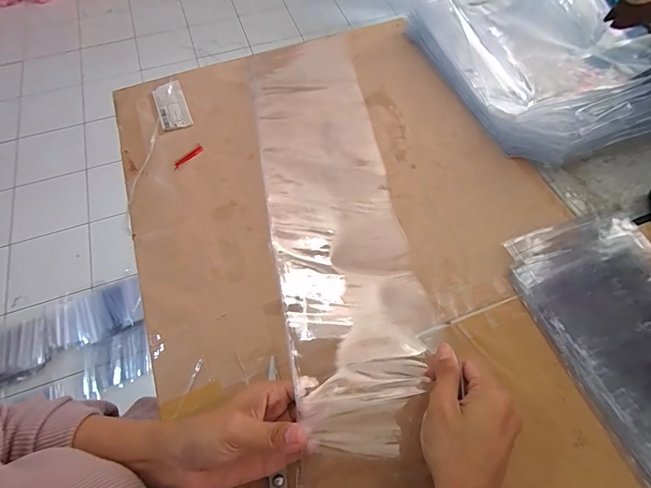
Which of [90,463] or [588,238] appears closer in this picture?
[90,463]

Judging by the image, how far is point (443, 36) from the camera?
0.490 m

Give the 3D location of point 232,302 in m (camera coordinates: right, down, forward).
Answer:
(-0.093, 0.059, 0.350)

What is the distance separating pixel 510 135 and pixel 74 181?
67.11 inches

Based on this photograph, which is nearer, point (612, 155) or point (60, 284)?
point (612, 155)

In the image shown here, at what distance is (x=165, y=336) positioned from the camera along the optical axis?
1.091 ft

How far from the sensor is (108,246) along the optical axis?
4.491ft

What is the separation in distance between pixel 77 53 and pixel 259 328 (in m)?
2.256

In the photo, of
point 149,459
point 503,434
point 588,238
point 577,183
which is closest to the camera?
point 503,434

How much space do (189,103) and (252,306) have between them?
0.318m

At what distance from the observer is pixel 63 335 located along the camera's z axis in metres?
1.146

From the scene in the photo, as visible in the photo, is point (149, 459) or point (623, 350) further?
point (623, 350)

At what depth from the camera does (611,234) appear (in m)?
0.367

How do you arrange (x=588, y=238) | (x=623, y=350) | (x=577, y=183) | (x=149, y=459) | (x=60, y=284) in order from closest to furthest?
1. (x=149, y=459)
2. (x=623, y=350)
3. (x=588, y=238)
4. (x=577, y=183)
5. (x=60, y=284)

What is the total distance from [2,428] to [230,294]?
20.4cm

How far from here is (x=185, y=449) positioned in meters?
0.246

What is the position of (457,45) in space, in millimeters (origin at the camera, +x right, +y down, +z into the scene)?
(177, -267, 470)

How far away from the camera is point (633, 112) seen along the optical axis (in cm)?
39.6

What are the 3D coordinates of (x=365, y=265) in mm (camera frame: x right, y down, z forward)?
(40, 22, 352)

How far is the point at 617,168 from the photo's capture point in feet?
1.407

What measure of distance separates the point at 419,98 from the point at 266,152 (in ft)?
0.786

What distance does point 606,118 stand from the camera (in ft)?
1.286

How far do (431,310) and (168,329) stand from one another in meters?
0.254
